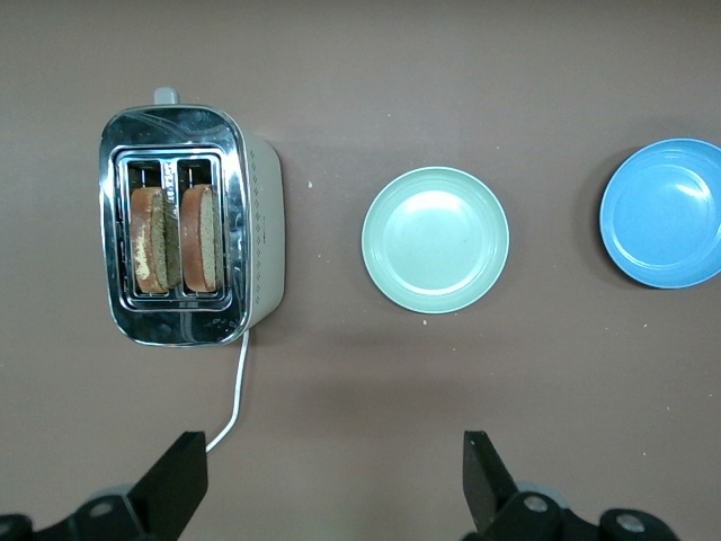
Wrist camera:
In the tool frame, the toaster @ column 169, row 145 is offset from the fingertips by 18.4 centimetres to the left, 16.7 centimetres up and 28.1 centimetres forward.
The gripper is lined up with the slice @ column 198, row 241 once it moves 14.3 centimetres to the left and 7.2 centimetres up.
The approach depth from the fingertips to the slice @ column 198, row 241 is about 24.4 centimetres.
